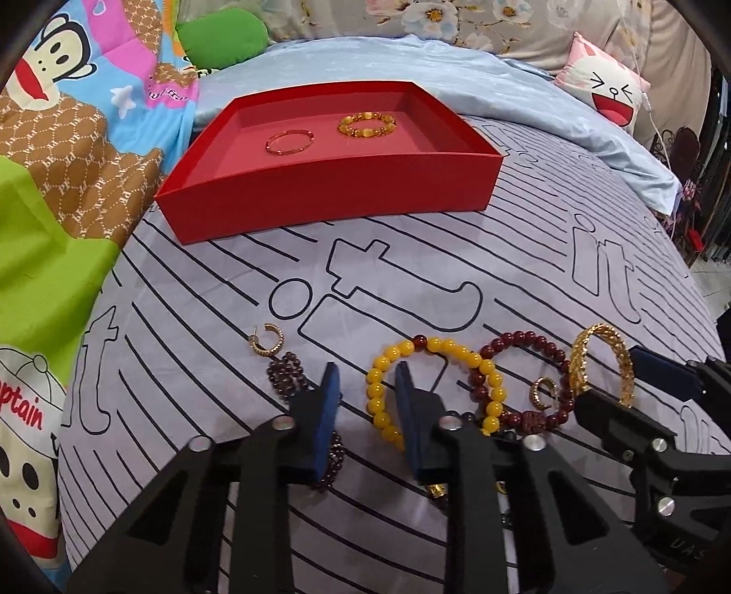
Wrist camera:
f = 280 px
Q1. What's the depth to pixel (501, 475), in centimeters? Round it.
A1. Approximately 6 cm.

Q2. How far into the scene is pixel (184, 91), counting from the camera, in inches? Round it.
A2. Approximately 13 in.

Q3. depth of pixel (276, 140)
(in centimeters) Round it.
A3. Approximately 27 cm.

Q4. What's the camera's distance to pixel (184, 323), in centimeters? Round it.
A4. Approximately 14 cm.

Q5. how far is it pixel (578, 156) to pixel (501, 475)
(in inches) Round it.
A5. Approximately 18 in.

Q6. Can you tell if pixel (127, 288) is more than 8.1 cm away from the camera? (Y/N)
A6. Y.

